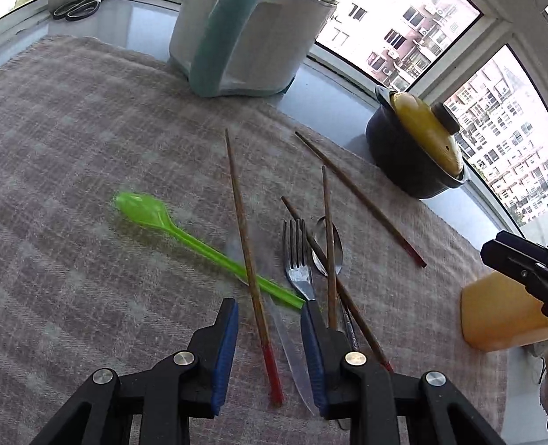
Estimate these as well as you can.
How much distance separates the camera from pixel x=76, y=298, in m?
0.133 metres
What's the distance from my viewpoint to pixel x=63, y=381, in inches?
4.1 inches
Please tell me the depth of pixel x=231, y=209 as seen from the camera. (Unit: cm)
21.5 centimetres
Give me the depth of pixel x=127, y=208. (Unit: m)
0.161 metres
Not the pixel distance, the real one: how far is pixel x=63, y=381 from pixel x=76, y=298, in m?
0.056 metres
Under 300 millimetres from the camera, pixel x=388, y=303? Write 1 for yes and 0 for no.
1
